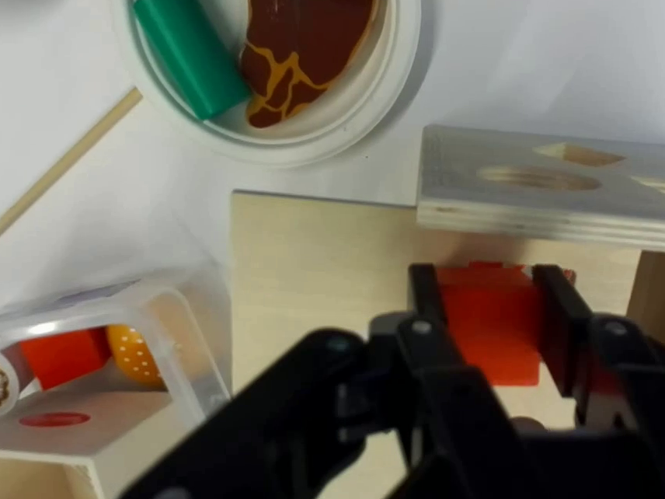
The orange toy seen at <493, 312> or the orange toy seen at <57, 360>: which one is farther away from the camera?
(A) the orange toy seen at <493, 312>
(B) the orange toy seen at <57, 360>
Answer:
B
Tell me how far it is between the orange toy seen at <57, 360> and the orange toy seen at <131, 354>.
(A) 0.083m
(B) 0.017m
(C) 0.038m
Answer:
C
